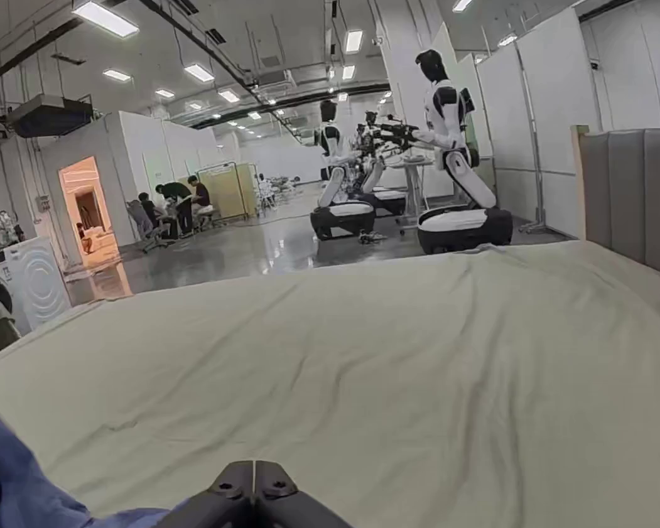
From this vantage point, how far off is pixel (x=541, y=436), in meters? About 0.32 meters.
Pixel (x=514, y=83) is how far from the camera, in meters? About 2.98 meters.
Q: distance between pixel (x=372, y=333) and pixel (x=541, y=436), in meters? About 0.36 meters.
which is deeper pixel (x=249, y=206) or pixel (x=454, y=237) Pixel (x=249, y=206).
